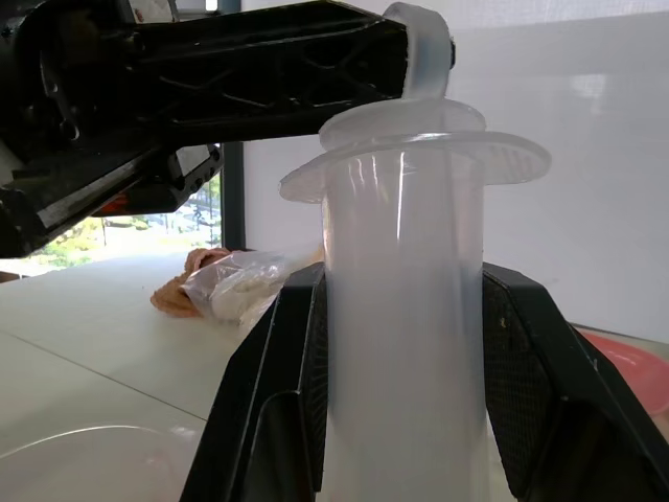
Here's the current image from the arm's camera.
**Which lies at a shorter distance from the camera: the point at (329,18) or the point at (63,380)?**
point at (329,18)

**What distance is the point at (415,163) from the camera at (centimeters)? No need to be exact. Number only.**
8

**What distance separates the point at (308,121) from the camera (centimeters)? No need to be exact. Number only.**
10

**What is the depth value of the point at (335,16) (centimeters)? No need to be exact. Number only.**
9

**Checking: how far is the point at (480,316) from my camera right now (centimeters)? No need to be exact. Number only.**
8

